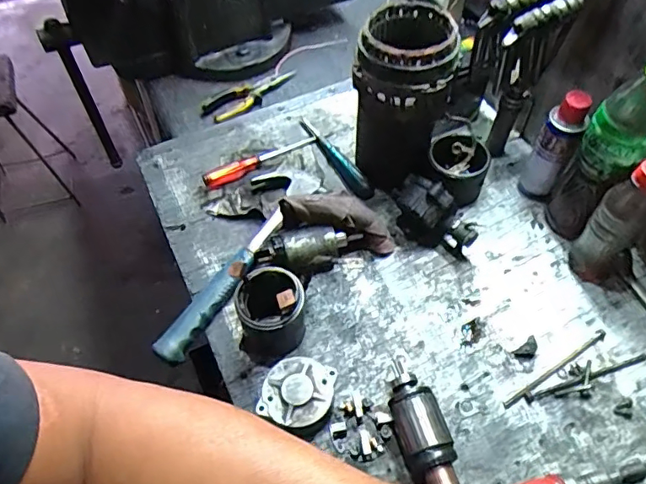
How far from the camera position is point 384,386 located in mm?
620

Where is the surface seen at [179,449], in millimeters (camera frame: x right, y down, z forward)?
(-87, 126, 315)

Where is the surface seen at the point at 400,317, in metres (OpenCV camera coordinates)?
(0.100, 0.097, 0.672)

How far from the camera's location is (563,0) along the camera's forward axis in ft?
2.00

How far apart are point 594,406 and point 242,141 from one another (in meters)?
0.61

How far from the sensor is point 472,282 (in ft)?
2.30

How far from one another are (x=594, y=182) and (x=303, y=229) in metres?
0.37

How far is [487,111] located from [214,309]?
57.0cm

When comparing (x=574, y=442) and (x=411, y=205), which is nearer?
(x=574, y=442)

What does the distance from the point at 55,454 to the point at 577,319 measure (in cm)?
60.9

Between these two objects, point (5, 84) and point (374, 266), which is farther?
point (5, 84)

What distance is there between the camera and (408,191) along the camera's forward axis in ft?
2.33

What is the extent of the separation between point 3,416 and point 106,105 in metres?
1.86

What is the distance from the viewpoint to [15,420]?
28.0cm

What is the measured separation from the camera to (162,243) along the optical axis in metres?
1.82

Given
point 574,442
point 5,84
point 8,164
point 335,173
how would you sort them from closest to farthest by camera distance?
point 574,442 → point 335,173 → point 5,84 → point 8,164

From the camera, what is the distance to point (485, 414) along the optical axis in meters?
0.60

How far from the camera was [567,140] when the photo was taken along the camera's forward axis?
26.74 inches

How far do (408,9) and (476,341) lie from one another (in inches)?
17.09

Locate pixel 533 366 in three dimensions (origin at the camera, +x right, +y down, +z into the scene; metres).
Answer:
(0.256, 0.151, 0.633)

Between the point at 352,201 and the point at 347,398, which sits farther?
the point at 352,201

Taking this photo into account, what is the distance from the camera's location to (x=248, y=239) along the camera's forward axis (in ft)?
2.38

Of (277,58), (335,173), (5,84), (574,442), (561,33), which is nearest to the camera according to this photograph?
(574,442)
